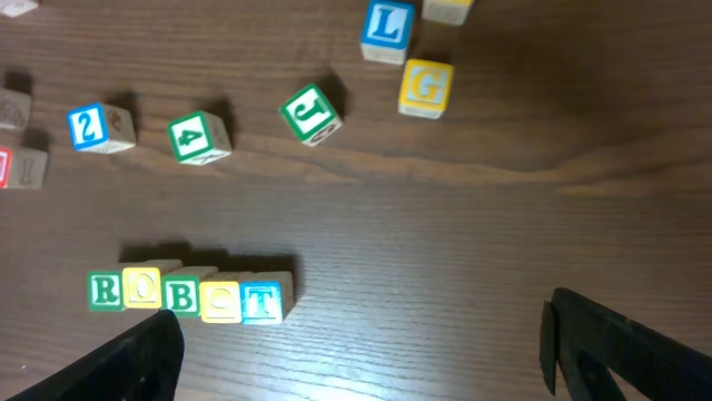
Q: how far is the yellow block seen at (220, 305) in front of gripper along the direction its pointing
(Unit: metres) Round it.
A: 0.13
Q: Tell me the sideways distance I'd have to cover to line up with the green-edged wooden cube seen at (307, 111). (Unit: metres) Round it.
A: left: 0.03
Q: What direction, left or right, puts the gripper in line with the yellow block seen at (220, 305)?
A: left
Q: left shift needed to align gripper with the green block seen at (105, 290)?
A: yes
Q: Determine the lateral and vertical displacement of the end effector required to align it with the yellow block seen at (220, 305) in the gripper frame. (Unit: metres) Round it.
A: left: 0.09; down: 0.10
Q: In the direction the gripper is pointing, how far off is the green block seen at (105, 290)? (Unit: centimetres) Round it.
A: 14
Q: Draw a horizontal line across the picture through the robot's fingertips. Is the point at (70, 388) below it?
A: yes
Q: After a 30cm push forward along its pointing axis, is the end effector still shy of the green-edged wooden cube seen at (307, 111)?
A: no
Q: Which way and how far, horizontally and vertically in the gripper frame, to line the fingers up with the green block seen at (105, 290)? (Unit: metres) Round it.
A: left: 0.18; down: 0.10
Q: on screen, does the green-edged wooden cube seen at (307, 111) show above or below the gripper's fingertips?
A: above
